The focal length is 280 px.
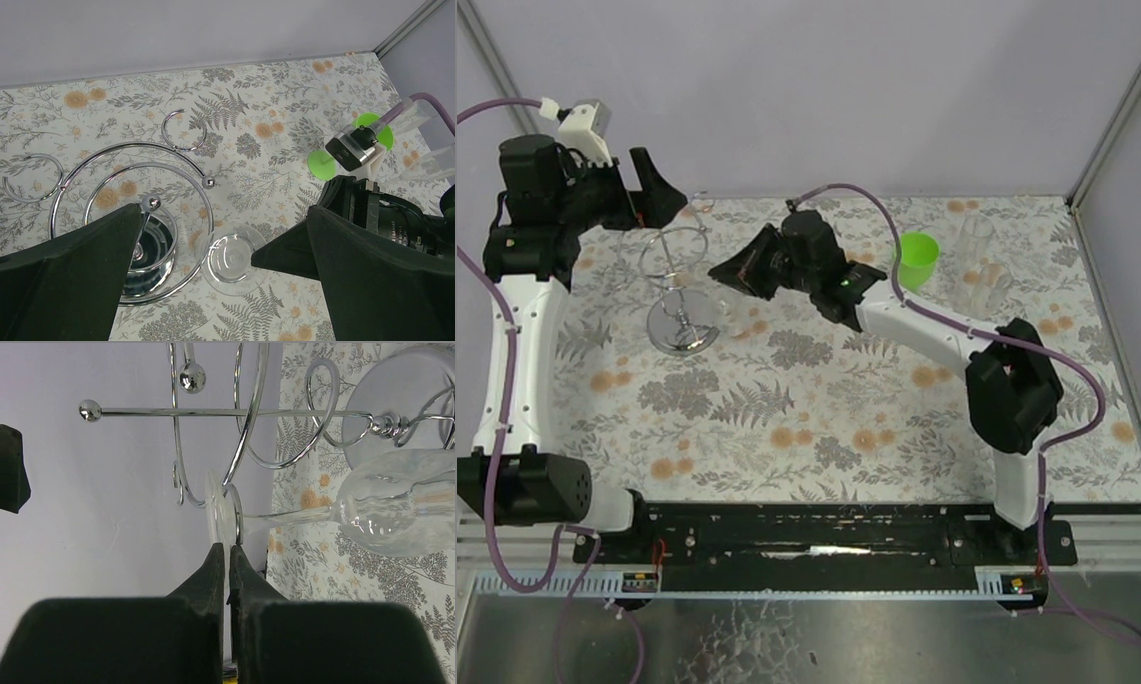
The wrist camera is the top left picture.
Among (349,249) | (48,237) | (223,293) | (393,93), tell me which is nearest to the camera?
(349,249)

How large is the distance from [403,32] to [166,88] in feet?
2.379

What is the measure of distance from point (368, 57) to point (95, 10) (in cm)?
77.9

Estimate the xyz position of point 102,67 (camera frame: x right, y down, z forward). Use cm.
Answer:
(-25.0, -21.0, 54.2)

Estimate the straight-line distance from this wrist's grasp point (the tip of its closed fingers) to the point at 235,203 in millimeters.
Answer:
403

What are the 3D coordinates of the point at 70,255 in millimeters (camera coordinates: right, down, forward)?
(-48, 25, 83)

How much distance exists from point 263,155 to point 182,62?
0.274 metres

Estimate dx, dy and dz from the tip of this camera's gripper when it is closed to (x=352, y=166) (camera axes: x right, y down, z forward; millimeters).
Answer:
(135, -27, 146)

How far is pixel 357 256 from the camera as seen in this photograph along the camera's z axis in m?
0.094

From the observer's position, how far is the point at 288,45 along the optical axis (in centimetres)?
69.4

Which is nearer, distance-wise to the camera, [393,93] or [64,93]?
[64,93]

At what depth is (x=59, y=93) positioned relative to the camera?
516 millimetres

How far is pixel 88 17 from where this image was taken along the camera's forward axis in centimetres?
43.2

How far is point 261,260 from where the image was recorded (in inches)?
10.39

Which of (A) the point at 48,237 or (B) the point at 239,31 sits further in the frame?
(B) the point at 239,31

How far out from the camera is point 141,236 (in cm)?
45.7

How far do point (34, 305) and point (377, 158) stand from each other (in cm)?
29.0

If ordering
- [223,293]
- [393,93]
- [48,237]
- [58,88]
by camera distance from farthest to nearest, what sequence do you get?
[393,93], [58,88], [223,293], [48,237]

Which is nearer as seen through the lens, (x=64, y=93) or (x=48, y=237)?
(x=48, y=237)

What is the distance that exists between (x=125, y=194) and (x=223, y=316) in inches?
10.71

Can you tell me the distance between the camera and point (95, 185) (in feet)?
1.577

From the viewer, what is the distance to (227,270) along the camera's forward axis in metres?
0.500

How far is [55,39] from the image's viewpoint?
446 millimetres

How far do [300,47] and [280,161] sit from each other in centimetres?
33.2

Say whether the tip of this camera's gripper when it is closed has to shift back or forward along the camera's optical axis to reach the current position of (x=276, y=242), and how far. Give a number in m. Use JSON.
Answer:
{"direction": "forward", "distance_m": 0.117}

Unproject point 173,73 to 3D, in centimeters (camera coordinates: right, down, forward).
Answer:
(-12.4, -22.2, 60.9)

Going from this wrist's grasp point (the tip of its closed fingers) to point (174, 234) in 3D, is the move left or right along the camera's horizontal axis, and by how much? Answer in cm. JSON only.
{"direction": "left", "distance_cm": 9.1}
